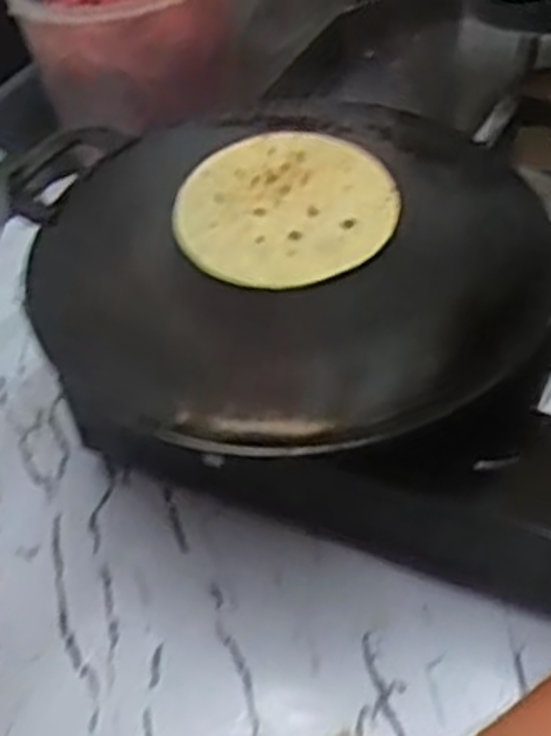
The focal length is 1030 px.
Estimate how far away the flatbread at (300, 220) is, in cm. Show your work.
Edges: (172, 210), (401, 210)
Actual span ≈ 15.7 cm
Span in the image = 401 - 172 = 229 px
Depth = focal length · actual span / span in the image = 1030 · 15.7 / 229 = 70.6 cm
